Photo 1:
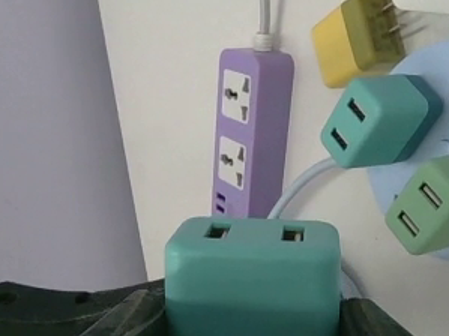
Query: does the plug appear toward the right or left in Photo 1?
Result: right
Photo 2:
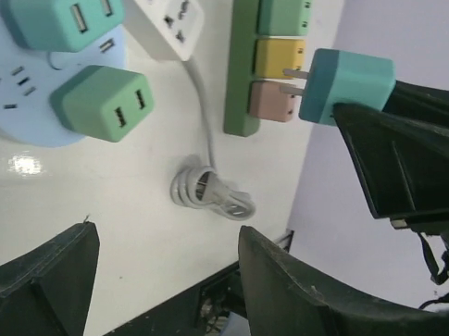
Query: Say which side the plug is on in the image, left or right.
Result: left
